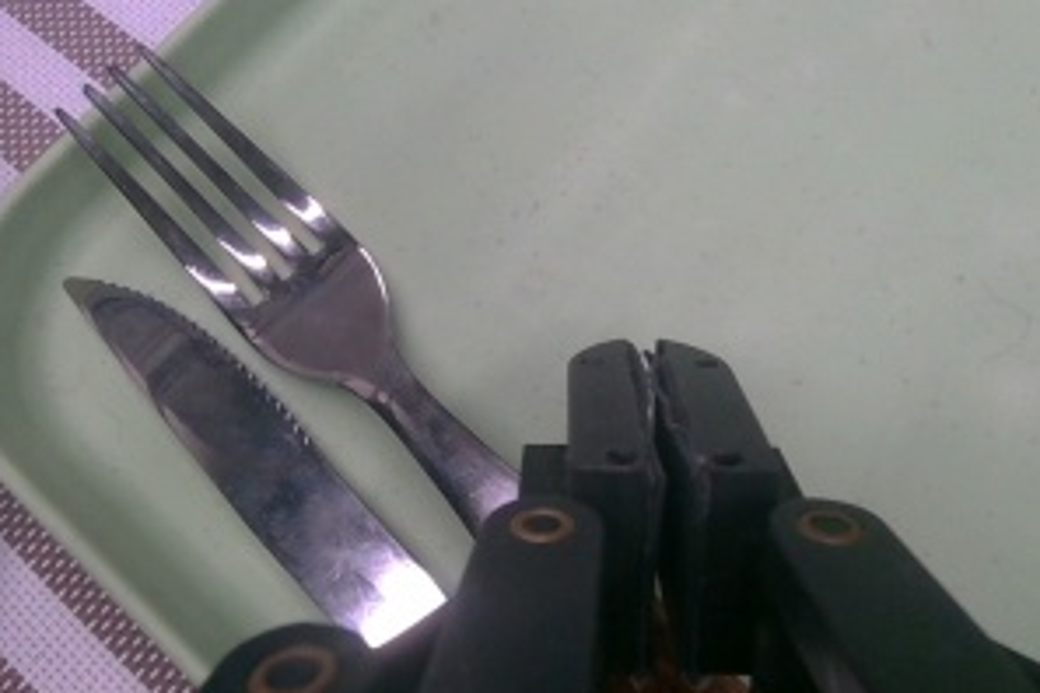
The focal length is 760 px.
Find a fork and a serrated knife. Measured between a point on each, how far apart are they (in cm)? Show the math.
Fork: pixel (309, 302), depth ≈ 12.7 cm
Serrated knife: pixel (271, 474), depth ≈ 11.9 cm
Difference across the image ≈ 2.8 cm
Depth difference = 12.7 − 11.9 = 0.8 cm
Straight-line distance = √(difference across the image² + depth difference²) = √(2.8² + 0.8²) = 2.9 cm
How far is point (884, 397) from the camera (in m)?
0.118
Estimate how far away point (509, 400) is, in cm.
12.1
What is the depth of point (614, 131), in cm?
13.4
